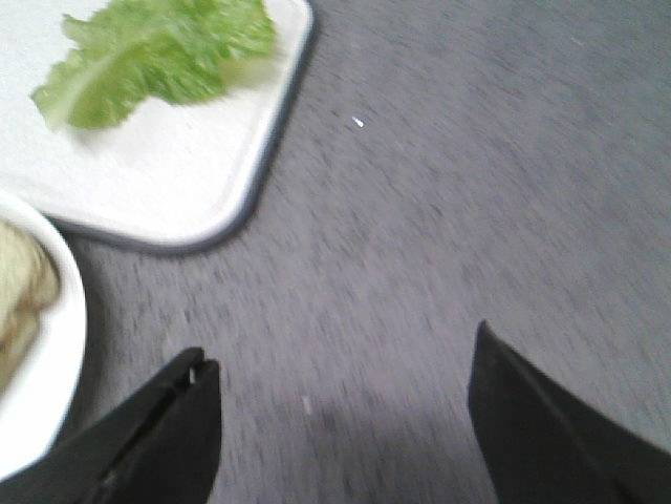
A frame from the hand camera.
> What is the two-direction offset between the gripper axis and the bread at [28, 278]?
Left 14.3 centimeters and down 3.0 centimeters
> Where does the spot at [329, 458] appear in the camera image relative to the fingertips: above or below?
Below
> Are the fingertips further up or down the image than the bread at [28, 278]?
Down
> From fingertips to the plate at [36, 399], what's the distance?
Approx. 17.4 centimeters
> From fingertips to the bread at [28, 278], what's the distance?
Approx. 18.9 centimeters
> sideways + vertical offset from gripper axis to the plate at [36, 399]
Left 13.1 centimeters and down 7.2 centimeters
